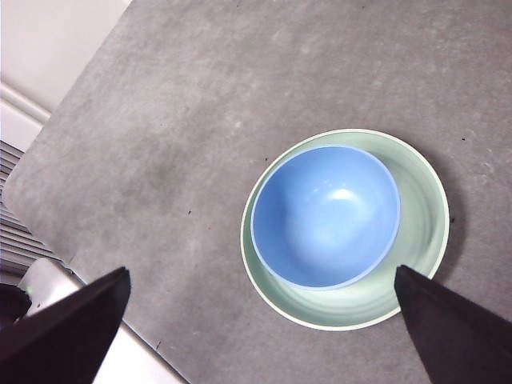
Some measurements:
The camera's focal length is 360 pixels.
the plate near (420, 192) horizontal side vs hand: Right.
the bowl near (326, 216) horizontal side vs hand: Right.
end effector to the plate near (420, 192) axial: 8.4 inches.
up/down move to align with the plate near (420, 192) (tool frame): 2.1 inches down.
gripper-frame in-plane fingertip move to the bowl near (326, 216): 2.6 inches right, then 3.5 inches down.
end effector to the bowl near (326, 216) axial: 9.3 inches.
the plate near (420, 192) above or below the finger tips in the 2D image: Above.
